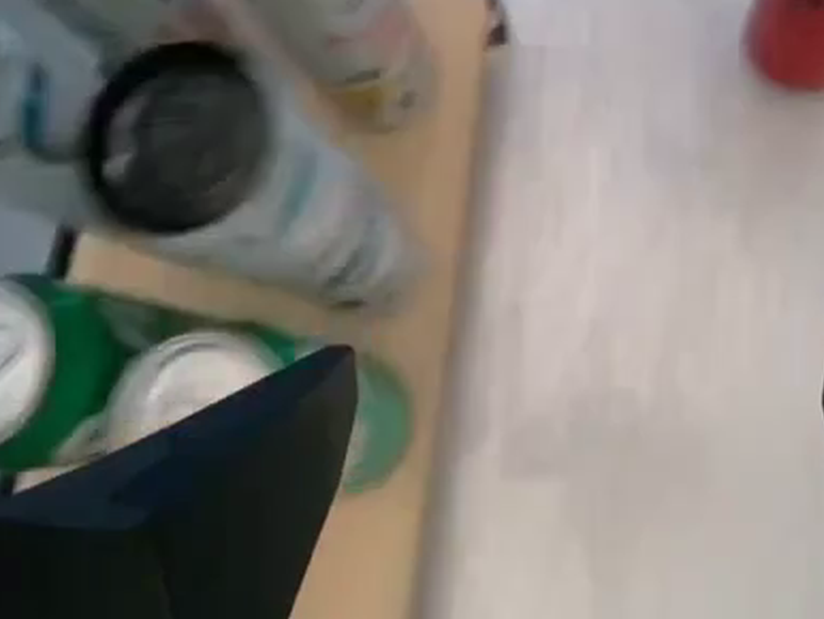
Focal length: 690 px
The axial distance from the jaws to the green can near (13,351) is 0.083m.
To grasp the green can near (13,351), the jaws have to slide left.
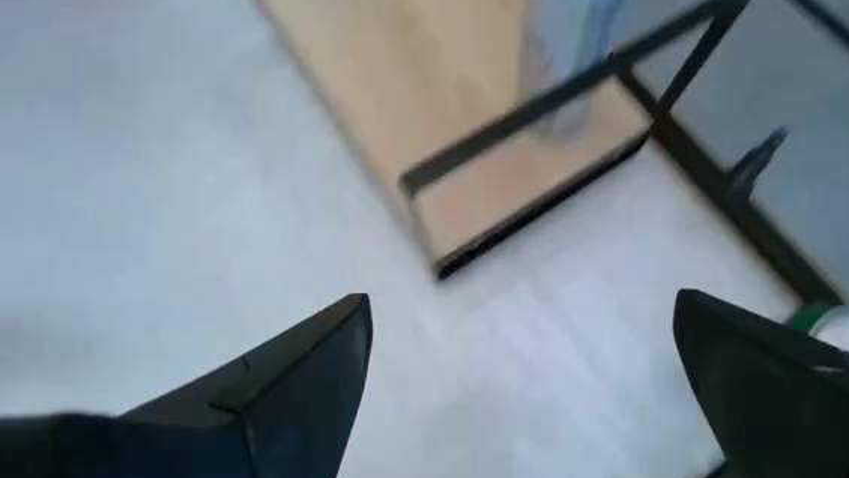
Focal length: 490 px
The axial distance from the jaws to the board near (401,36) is 0.342m.
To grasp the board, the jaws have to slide left.
